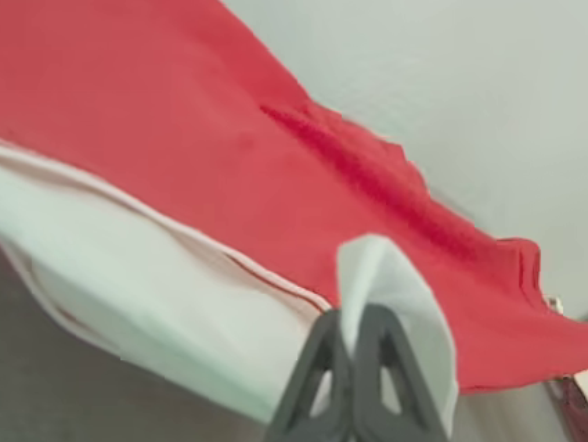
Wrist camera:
Depth comparison of the spot at pixel (433, 7) and the spot at pixel (451, 137): the farther is the spot at pixel (451, 137).
The Euclidean distance from the spot at pixel (430, 49) to the spot at pixel (57, 383) measures 578 mm.
From the camera's viewpoint, the farther of the spot at pixel (511, 130) and the spot at pixel (430, 49) is the spot at pixel (511, 130).
